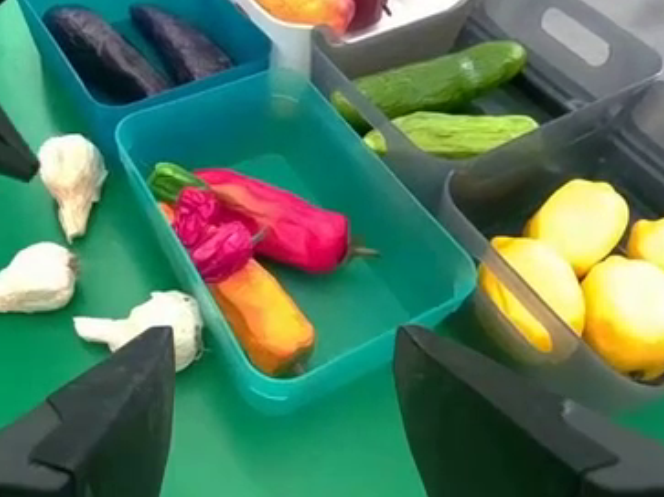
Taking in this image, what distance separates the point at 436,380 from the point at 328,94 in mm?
305

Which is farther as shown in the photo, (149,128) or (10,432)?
(149,128)

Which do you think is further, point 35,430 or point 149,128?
point 149,128

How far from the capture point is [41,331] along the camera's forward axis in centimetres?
31.2

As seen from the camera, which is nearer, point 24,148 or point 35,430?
point 35,430

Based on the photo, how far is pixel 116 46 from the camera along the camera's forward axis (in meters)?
0.42

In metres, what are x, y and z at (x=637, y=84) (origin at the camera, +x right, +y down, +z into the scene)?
(0.182, -0.099, 0.396)

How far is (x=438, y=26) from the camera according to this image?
1.541 feet

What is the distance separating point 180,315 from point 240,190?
0.09 m

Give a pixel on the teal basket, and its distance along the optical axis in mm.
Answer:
[427, 284], 339 mm

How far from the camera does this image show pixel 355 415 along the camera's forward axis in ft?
1.04

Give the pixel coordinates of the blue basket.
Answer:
(24, 0)

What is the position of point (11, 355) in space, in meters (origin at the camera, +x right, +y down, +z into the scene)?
(-0.175, 0.059, 0.301)

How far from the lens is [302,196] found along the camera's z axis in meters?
0.40

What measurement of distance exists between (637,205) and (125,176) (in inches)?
13.54

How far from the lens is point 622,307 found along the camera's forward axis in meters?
0.33

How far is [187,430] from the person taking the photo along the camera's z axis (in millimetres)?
296

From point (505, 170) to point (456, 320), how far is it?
0.294 feet

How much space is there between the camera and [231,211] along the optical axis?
13.71 inches
